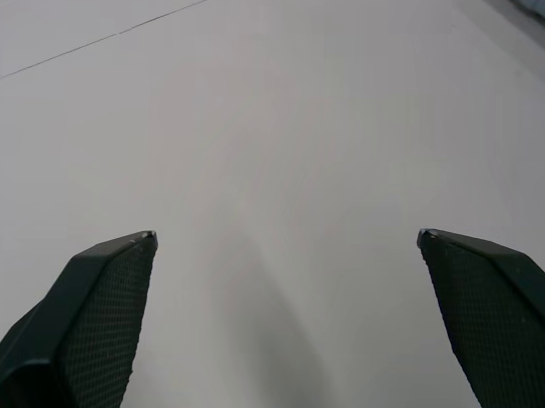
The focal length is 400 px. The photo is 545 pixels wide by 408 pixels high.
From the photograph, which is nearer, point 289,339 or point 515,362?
point 515,362

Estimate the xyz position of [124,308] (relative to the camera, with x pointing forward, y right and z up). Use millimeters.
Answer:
(77, -30, -21)

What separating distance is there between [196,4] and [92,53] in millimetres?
90

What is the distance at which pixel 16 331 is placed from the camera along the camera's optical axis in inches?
2.29

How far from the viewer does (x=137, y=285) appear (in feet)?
0.28

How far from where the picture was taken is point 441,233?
95 millimetres

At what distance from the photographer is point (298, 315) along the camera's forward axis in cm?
17.1

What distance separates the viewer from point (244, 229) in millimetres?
196

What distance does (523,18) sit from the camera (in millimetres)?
264

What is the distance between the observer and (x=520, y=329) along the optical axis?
65 mm

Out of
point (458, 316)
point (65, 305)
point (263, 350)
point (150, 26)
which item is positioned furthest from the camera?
point (150, 26)

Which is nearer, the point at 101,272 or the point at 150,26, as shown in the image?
the point at 101,272

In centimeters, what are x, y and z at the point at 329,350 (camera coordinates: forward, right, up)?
(16.0, 2.3, -6.0)

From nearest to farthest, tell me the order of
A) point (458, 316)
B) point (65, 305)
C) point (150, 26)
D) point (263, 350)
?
point (65, 305) < point (458, 316) < point (263, 350) < point (150, 26)

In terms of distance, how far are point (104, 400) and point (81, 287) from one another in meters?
0.02

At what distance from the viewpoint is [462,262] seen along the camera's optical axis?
8.1 cm

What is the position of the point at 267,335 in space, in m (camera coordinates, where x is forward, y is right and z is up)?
(0.168, -0.002, -0.057)

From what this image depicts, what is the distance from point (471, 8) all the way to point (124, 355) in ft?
1.01

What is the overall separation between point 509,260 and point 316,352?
106mm

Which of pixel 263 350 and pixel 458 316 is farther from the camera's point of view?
pixel 263 350

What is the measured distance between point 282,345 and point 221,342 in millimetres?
26

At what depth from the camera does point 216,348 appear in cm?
16.5
